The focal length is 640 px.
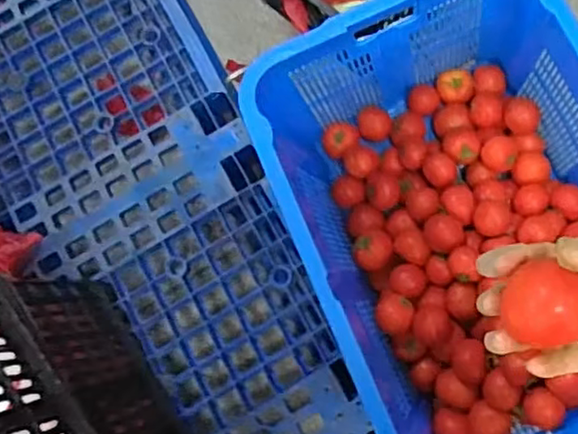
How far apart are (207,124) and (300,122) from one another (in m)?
0.166

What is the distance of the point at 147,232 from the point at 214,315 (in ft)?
0.639

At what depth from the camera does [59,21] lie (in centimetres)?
122.9

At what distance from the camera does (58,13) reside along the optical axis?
4.031 ft

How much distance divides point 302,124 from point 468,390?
508mm

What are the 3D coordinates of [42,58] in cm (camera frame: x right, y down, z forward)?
(-44.7, -29.7, 123.7)

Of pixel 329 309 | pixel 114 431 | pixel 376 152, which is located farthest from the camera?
pixel 376 152

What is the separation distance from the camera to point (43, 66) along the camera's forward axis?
1.232 metres

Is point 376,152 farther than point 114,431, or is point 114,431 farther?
point 376,152

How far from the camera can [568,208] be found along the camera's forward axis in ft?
3.358

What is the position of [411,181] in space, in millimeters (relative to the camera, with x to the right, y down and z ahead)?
(221, -64, 1134)

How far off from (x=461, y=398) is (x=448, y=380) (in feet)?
0.105

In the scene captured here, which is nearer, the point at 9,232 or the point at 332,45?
the point at 332,45

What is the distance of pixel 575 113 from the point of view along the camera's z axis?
0.950 metres

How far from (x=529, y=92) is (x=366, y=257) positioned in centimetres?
41.1

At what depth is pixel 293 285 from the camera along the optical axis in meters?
1.104

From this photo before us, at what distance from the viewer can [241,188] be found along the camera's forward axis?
1.113 meters

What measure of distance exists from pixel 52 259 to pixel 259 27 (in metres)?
0.592

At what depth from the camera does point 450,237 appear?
1.035 metres

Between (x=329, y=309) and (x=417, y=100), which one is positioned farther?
(x=417, y=100)

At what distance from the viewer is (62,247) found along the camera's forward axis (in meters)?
1.181

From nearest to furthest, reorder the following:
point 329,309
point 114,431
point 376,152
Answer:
point 329,309, point 114,431, point 376,152

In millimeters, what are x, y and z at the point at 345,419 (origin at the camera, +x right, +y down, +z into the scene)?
(94, 311, 1041)
